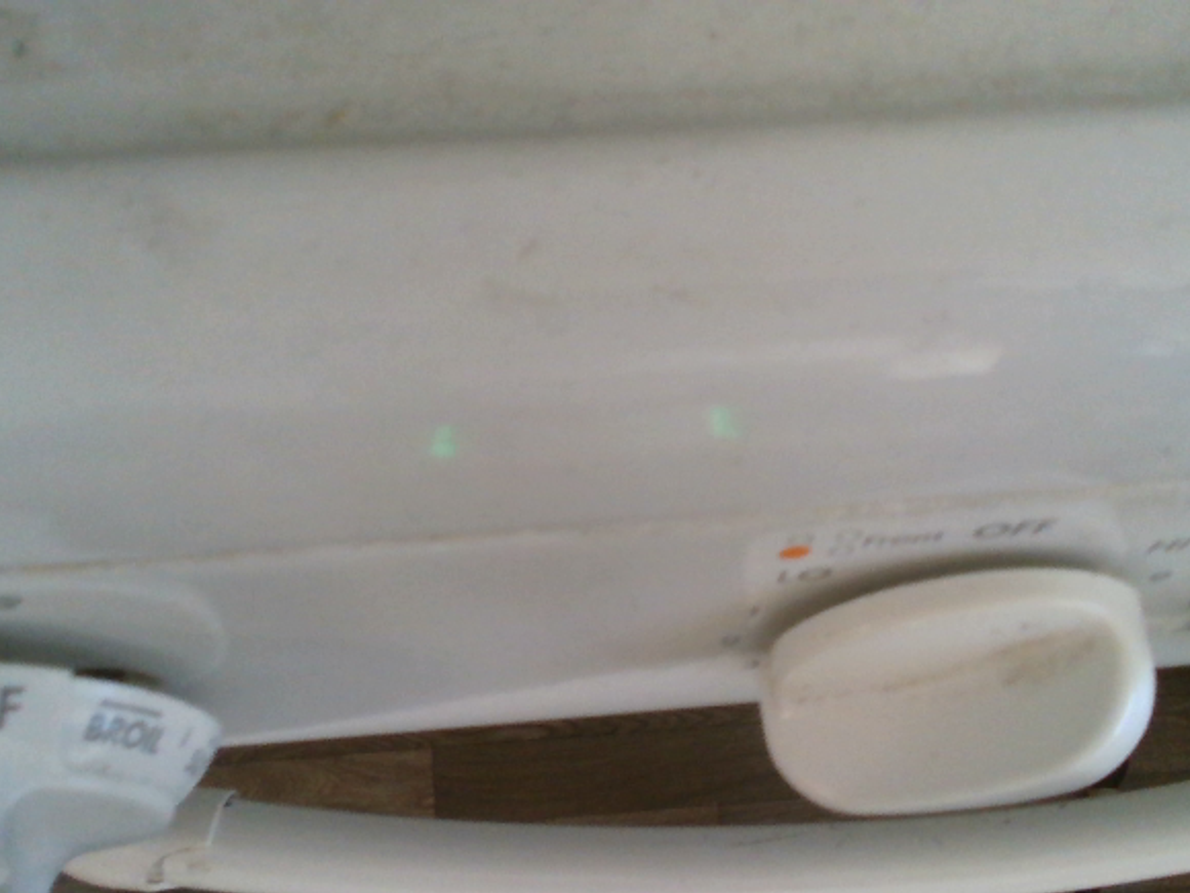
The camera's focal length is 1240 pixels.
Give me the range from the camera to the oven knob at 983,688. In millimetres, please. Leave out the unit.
160
